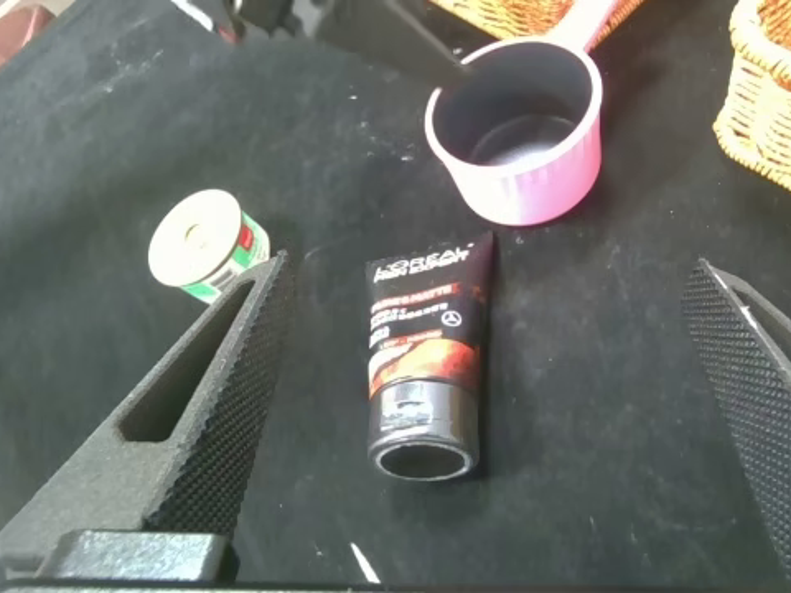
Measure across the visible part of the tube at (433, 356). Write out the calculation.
Physical span ≈ 5.1 cm
Edge pixels: (369, 356), (480, 356)
Span in the image = 480 − 369 = 111 px
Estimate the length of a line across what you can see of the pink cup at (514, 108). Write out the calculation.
Physical span ≈ 8.7 cm
Edge pixels: (429, 100), (599, 116)
Span in the image = √((599 − 429)² + (116 − 100)²) = 171 px
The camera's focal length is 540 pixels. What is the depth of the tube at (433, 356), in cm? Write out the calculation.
Distance = focal length × physical span / span in the image = 540 × 5.1 / 111 = 24.8 cm
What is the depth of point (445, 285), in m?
0.27
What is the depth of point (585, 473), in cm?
23.4
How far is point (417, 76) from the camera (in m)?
0.23
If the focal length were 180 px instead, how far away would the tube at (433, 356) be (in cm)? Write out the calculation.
Distance = focal length × physical span / span in the image = 180 × 5.1 / 111 = 8.3 cm
